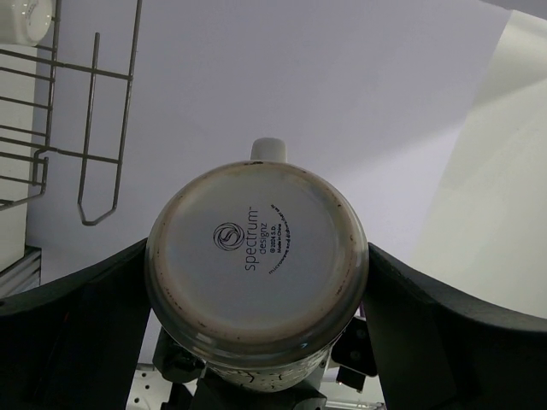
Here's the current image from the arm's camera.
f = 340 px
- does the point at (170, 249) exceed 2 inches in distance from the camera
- yes
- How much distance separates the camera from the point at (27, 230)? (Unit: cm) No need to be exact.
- 70 centimeters
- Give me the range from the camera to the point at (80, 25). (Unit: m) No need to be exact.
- 0.61 meters
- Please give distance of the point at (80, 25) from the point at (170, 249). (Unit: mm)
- 689 millimeters
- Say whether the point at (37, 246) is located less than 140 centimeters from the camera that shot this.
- yes
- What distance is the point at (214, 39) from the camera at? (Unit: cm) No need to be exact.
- 65 centimeters
